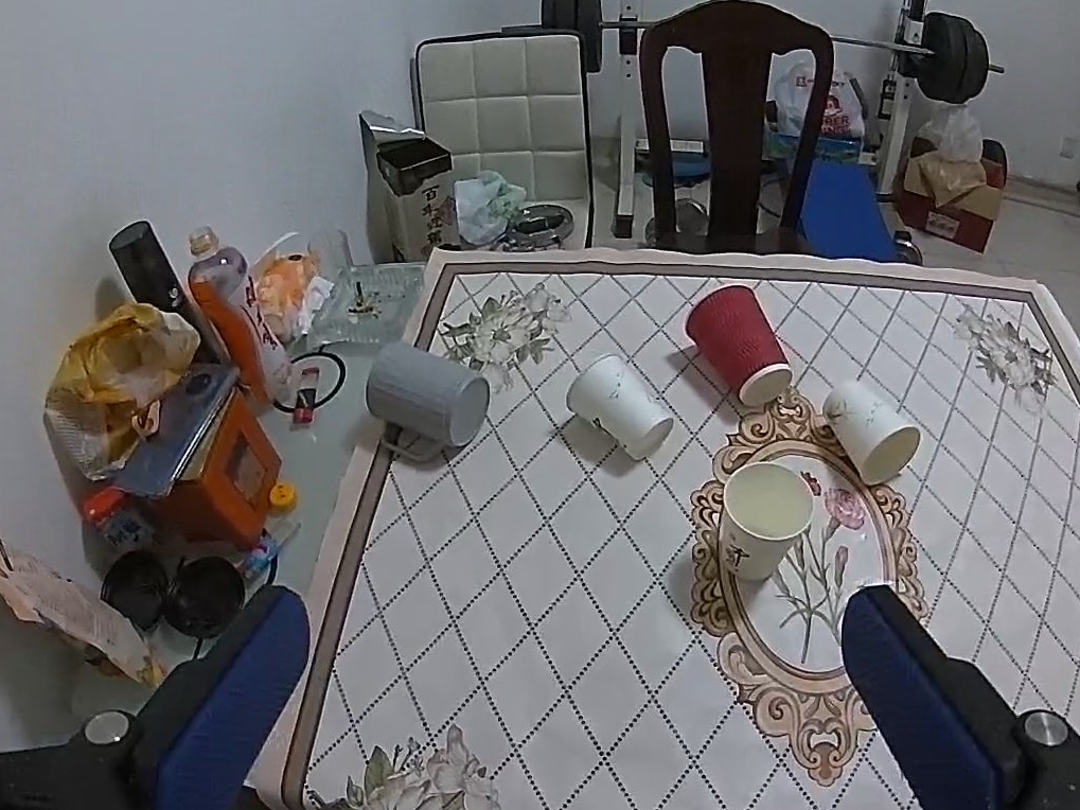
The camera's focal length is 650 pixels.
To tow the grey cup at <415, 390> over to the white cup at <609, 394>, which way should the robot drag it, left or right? right
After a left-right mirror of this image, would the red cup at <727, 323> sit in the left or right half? left
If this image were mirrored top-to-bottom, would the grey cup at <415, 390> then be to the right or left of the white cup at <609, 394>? left
